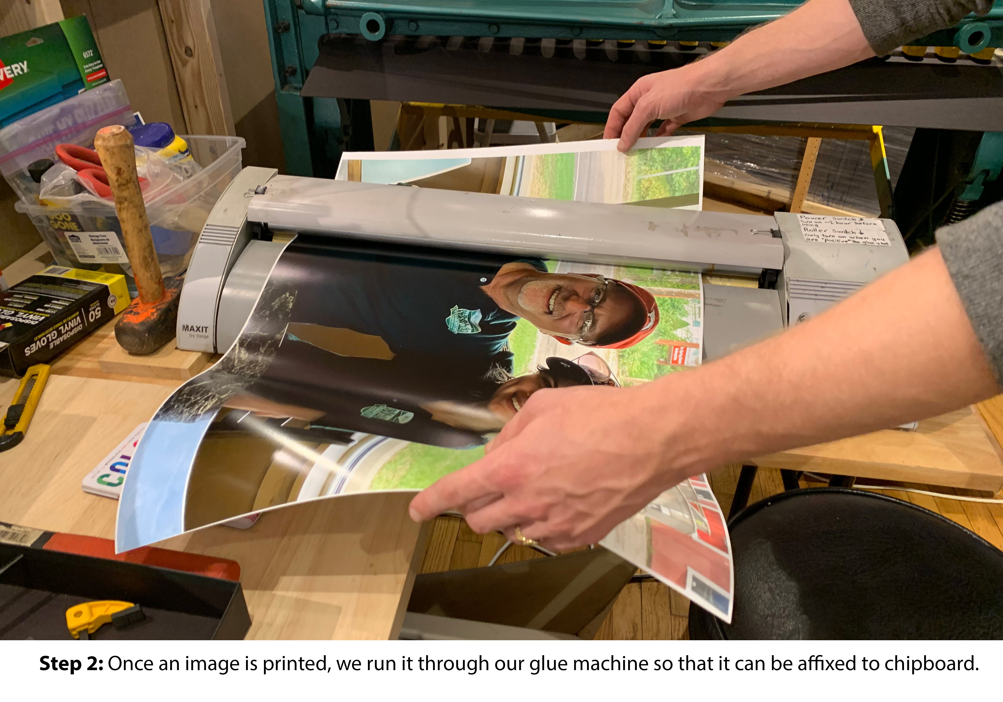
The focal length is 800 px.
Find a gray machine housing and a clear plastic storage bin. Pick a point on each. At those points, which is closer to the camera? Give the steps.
Gray machine housing: pixel (519, 232), depth ≈ 74.0 cm
Clear plastic storage bin: pixel (165, 214), depth ≈ 84.7 cm
Compare the depths: 74.0 < 84.7
Answer: gray machine housing
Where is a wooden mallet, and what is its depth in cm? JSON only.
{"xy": [138, 249], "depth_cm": 73.1}
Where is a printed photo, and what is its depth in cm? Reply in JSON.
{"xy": [427, 381], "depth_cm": 63.7}
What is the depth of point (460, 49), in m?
0.934
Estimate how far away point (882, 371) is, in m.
0.426
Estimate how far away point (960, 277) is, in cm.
40.6
